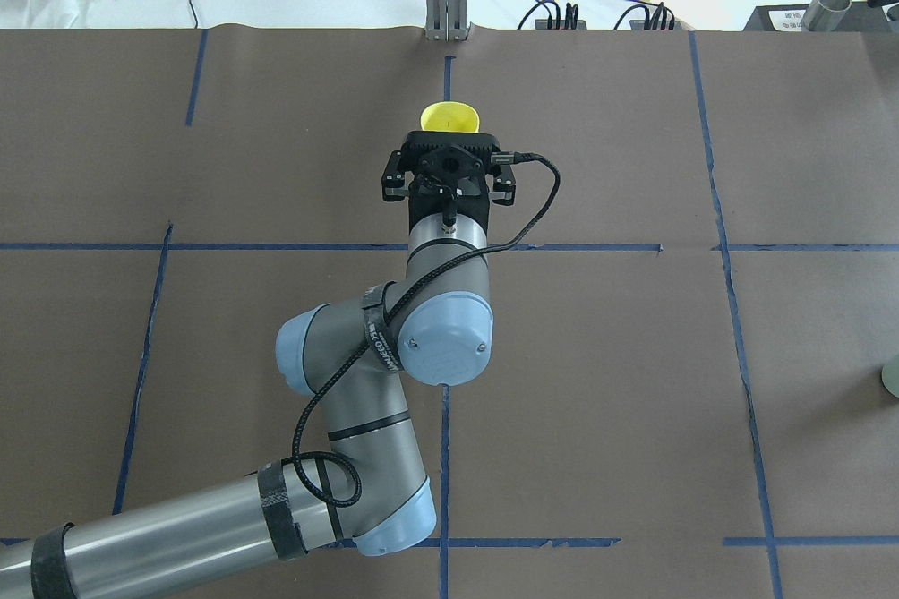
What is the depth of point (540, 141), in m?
0.97
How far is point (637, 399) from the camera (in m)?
0.82
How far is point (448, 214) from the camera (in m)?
0.56
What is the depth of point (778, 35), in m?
1.04
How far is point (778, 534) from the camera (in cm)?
76.4
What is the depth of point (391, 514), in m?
0.53
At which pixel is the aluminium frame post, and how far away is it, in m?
(445, 20), 0.991 m
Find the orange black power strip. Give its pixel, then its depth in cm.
(543, 16), 115.3 cm
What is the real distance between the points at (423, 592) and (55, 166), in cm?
81.3
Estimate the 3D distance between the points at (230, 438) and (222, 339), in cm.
13.7
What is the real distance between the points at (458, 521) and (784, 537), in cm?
39.8
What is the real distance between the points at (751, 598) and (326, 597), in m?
0.50
